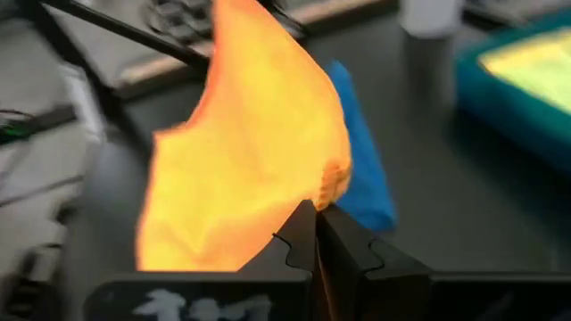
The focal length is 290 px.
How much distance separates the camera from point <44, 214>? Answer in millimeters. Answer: 409 mm.
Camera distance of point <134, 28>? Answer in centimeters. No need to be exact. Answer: 52 cm.
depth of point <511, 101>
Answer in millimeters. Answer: 293 mm.
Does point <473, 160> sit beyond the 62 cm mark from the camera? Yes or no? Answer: No.
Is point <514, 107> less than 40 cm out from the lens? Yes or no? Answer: Yes.
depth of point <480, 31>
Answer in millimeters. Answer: 489 mm.
